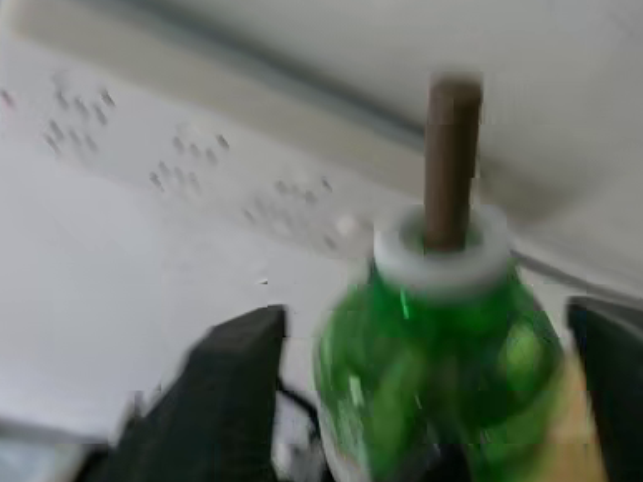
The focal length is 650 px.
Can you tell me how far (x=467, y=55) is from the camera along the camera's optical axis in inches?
8.85

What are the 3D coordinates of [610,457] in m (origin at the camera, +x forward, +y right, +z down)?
(0.082, 0.039, 0.029)

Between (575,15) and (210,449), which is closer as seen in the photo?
(210,449)

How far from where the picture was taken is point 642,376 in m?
0.072

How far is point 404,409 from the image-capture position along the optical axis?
96 millimetres

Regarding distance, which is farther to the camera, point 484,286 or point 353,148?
point 353,148

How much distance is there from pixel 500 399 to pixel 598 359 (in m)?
0.016

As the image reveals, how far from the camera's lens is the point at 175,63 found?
8.63 inches

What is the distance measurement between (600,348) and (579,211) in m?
0.218

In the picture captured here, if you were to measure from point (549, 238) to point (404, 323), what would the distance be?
9.30 inches

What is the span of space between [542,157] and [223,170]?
0.421 ft

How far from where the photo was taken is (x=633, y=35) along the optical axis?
0.202 metres

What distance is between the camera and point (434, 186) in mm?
93

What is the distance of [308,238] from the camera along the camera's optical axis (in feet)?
0.944

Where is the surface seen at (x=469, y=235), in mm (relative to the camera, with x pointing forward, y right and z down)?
(99, 23, -1)

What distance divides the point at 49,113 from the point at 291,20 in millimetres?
94

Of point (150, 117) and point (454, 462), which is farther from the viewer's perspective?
point (150, 117)

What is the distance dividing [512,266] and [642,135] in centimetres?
17.1

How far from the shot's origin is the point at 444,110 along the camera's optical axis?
0.275ft

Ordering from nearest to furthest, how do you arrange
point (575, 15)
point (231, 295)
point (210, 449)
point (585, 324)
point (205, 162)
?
point (210, 449)
point (585, 324)
point (575, 15)
point (205, 162)
point (231, 295)

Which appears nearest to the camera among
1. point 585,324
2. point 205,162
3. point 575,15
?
point 585,324

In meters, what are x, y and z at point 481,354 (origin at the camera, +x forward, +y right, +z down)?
(0.094, 0.024, 0.017)

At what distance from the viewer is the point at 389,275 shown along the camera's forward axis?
0.317 feet
